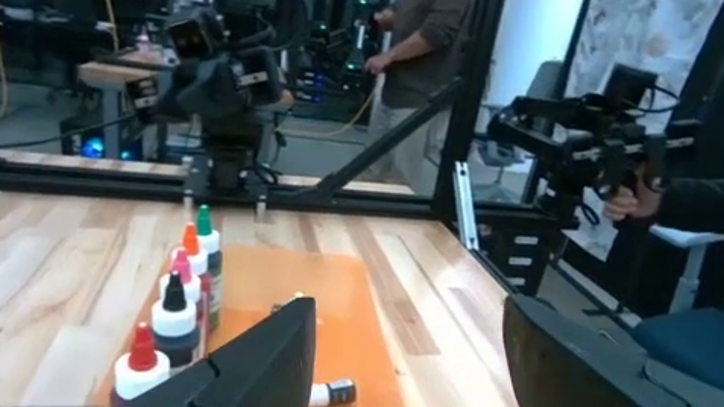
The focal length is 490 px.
Operator: How far away does the spot at x=9, y=290 sit from the point where this was shot?
A) 0.103 m B) 0.048 m C) 0.220 m D) 0.470 m
Robot: D) 0.470 m
Operator: How far off is the spot at x=202, y=301 from whoever took this picture?
A) 0.156 m B) 0.381 m C) 0.100 m D) 0.244 m
Robot: B) 0.381 m
Operator: Taking depth into account, what's the distance between the spot at x=31, y=313 and the spot at x=541, y=258?
A) 0.810 m B) 0.313 m C) 0.504 m D) 1.301 m
Robot: A) 0.810 m
Operator: How far away does the spot at x=541, y=258 sit from the point where this was shot?
A) 0.932 m B) 0.456 m
Robot: A) 0.932 m
Operator: Estimate depth: the spot at x=31, y=313.
A) 0.442 m B) 0.244 m
Robot: A) 0.442 m
Operator: I'm checking: the spot at x=3, y=91 further than 1.8 m from the camera?
A) No B) Yes
Robot: B) Yes
Operator: How far away from the viewer does the spot at x=281, y=277 sit?
A) 0.502 m B) 0.259 m C) 1.885 m D) 0.973 m
Robot: A) 0.502 m
Operator: What depth would a depth sensor at the camera report for the spot at x=576, y=377?
A) 0.112 m B) 0.047 m C) 0.073 m D) 0.030 m
Robot: C) 0.073 m
